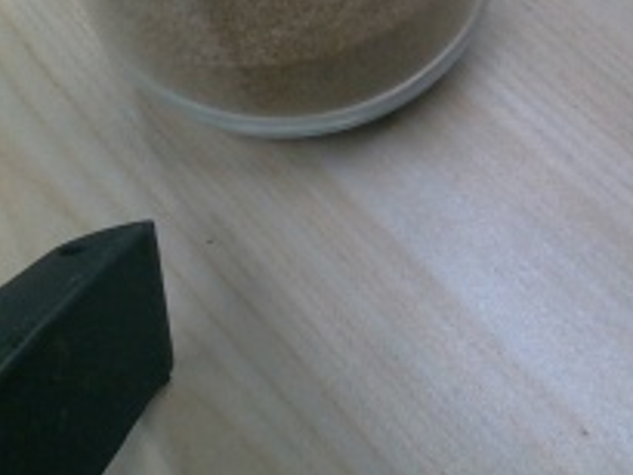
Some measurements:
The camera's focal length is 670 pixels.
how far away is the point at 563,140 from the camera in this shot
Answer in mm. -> 149
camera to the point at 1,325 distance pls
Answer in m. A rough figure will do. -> 0.08
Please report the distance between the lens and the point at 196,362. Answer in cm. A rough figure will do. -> 14
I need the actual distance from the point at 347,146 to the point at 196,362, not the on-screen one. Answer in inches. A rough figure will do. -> 2
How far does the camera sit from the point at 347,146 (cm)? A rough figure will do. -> 16
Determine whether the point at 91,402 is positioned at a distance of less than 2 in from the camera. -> no
